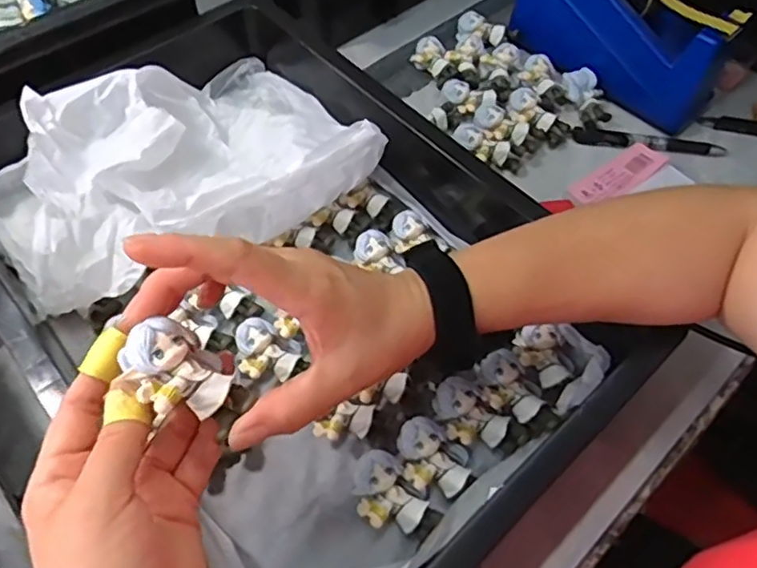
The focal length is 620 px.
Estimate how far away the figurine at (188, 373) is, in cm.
28.3
